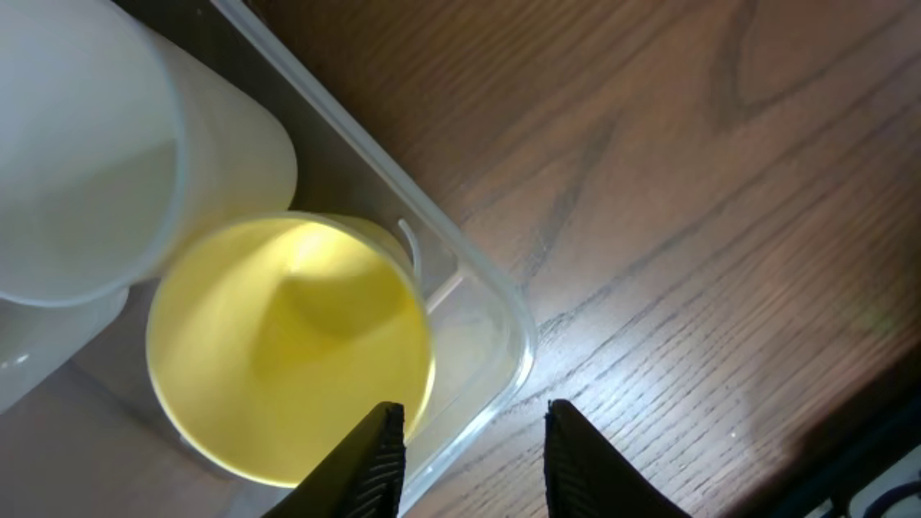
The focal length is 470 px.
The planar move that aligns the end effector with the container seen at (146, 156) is 2.9 inches left and 1.8 inches up.
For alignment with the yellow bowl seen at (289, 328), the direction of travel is left.
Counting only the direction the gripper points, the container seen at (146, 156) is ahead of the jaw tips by 1.5 inches.
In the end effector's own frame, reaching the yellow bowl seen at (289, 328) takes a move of 2.6 inches left, 1.1 inches down and 3.0 inches forward.
